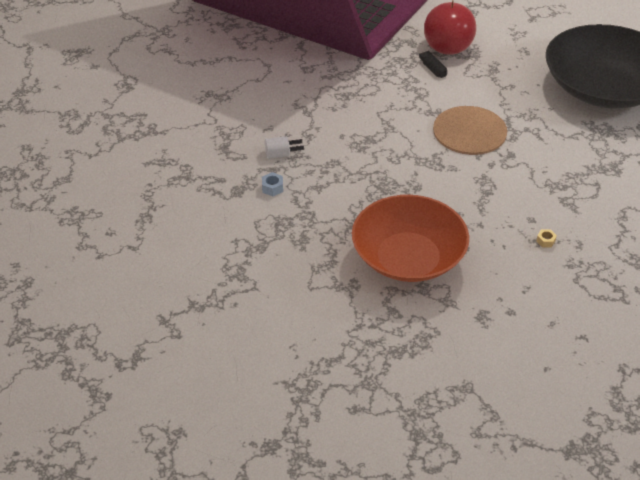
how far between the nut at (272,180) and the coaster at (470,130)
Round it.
0.3 m
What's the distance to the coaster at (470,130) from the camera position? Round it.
1.3 m
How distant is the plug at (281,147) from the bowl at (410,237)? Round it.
0.2 m
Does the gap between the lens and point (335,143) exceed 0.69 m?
Yes
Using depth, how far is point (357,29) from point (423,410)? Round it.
0.6 m
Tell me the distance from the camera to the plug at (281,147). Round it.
1.2 m
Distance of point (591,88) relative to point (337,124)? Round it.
0.4 m
